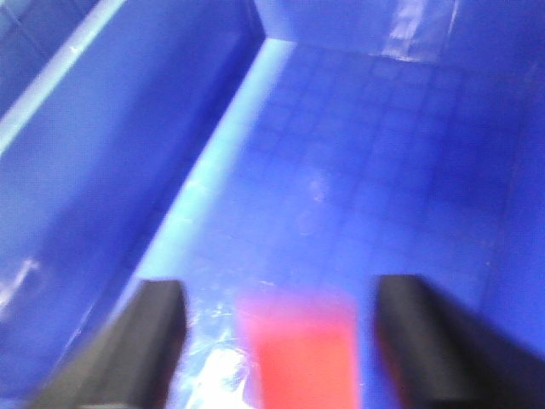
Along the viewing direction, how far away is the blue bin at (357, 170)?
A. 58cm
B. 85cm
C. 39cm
C. 39cm
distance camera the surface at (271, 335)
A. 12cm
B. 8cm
A. 12cm
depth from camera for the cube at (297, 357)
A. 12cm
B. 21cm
A. 12cm
